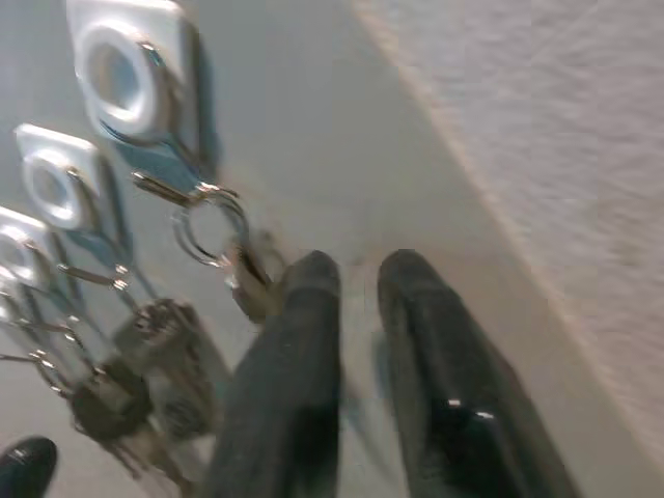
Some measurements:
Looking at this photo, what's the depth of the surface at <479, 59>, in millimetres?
Somewhere near 76 mm.
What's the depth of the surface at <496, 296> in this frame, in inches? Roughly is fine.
4 in, roughly.
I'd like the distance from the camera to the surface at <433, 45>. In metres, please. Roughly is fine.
Around 0.08 m.
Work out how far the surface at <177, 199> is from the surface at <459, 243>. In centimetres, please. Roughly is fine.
They're about 8 cm apart.
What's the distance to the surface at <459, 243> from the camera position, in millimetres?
The depth is 93 mm.
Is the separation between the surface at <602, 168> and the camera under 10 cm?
yes
